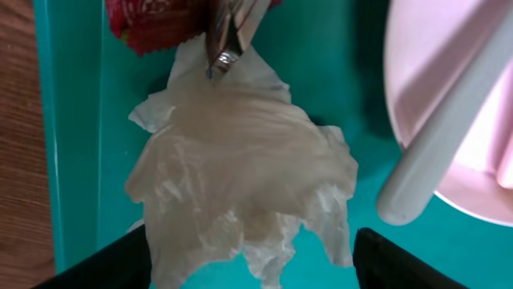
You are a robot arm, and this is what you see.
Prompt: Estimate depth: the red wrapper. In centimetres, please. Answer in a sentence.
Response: The estimated depth of the red wrapper from the camera is 7.5 centimetres.

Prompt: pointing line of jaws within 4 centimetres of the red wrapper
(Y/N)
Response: N.

